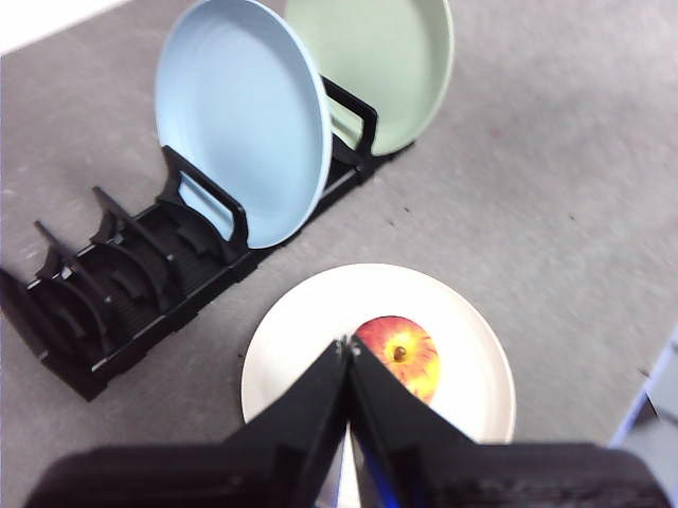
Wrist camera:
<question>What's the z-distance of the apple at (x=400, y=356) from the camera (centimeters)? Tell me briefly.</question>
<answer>The apple at (x=400, y=356) lies at roughly 33.4 cm from the camera.</answer>
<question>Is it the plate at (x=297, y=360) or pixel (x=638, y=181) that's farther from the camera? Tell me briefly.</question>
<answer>For the plate at (x=297, y=360) versus pixel (x=638, y=181), the deeper object is pixel (x=638, y=181).</answer>
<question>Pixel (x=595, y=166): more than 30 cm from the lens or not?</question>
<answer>Yes</answer>
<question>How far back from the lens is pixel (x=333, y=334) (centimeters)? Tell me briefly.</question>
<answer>Pixel (x=333, y=334) is at a depth of 40.6 cm.</answer>
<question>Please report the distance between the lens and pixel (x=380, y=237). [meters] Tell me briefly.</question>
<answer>The z-distance from the camera to pixel (x=380, y=237) is 0.474 m.</answer>
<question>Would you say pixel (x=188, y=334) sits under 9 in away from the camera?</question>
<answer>No</answer>
